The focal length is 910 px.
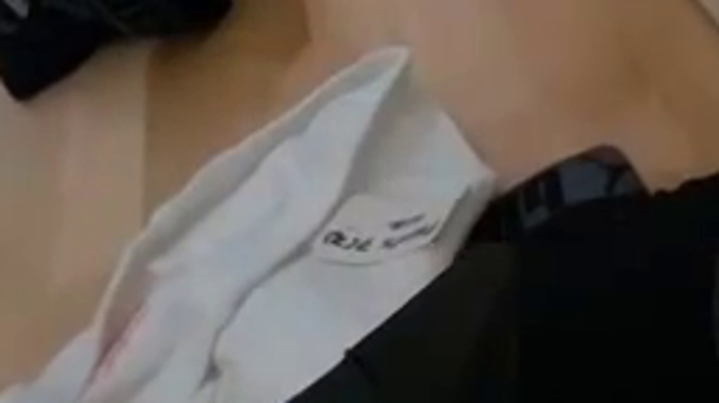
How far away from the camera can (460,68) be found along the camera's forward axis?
385 millimetres

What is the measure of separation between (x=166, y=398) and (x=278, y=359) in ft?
0.15

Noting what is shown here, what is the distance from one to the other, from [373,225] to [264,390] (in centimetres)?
5.7

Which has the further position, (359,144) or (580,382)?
(359,144)

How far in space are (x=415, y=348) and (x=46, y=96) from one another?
45.7 centimetres

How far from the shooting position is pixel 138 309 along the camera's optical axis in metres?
0.31

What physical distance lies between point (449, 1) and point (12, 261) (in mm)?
221

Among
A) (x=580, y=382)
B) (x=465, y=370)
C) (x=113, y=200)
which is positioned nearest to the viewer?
(x=465, y=370)

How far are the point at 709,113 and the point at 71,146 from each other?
0.983 ft

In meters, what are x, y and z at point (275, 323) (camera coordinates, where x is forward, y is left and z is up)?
(0.280, 0.023, -0.035)

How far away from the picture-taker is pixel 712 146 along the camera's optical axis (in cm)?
30.6

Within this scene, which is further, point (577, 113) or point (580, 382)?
point (577, 113)

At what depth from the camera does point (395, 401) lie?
69mm

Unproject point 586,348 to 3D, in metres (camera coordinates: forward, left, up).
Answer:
(0.240, -0.061, -0.039)

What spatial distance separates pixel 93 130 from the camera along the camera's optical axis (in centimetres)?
46.5

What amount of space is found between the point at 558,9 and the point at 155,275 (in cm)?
19.6

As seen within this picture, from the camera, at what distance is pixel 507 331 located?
9.1 cm

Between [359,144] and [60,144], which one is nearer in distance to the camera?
[359,144]

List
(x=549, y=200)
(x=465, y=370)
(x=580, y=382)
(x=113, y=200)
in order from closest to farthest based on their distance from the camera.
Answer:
(x=465, y=370), (x=580, y=382), (x=549, y=200), (x=113, y=200)

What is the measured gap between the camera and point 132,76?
1.568ft

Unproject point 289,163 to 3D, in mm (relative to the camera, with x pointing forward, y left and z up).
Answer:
(307, 21, 13)

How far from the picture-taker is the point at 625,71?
0.34 metres

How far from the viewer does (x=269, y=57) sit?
0.44 meters
